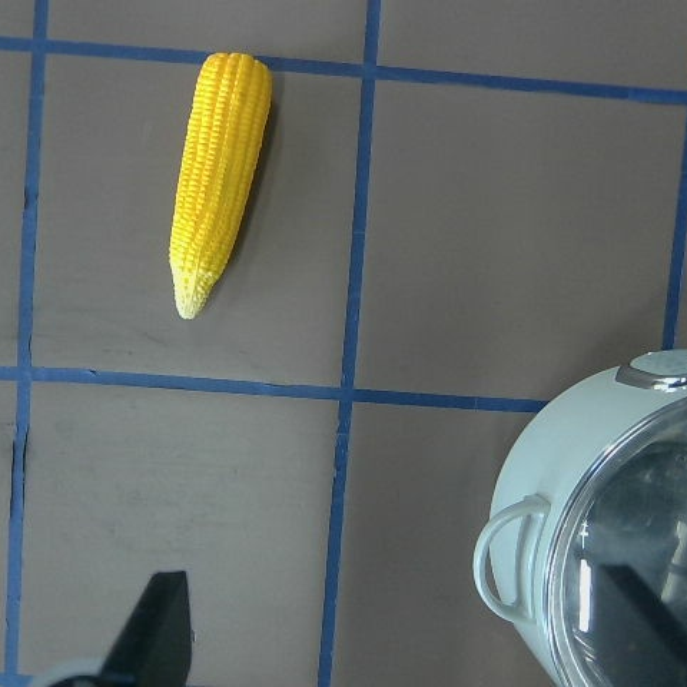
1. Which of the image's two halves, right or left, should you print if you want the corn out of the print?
Right.
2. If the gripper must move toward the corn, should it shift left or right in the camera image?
Left.
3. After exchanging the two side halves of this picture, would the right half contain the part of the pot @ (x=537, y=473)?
No.
